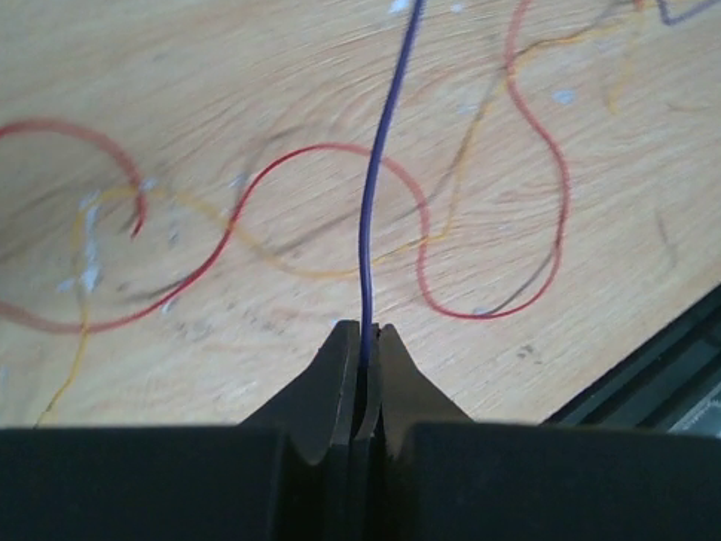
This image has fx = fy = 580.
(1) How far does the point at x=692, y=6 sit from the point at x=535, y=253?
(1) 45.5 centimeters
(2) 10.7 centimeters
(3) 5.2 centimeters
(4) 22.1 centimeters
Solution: 4
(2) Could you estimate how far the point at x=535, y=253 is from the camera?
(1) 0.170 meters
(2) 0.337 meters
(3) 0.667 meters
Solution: 2
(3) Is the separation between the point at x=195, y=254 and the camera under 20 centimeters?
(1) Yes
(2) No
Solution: 2
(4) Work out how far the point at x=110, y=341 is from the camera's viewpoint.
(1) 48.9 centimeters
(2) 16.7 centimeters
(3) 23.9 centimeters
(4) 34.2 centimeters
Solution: 3
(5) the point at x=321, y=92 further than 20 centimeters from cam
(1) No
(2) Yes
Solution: 2
